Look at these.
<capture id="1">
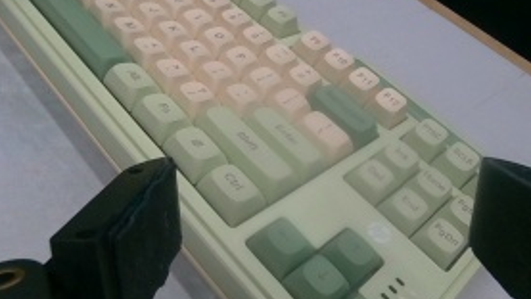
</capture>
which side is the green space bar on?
left
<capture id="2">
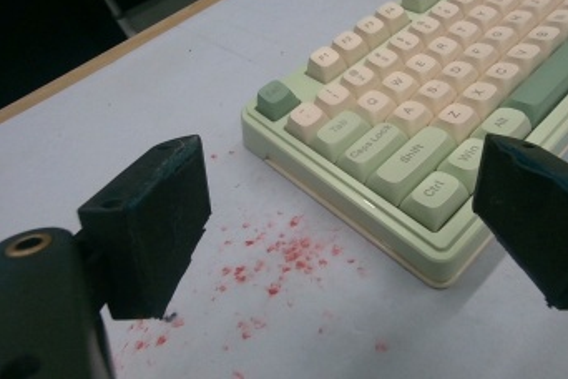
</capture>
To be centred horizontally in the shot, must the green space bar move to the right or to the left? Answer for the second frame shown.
left
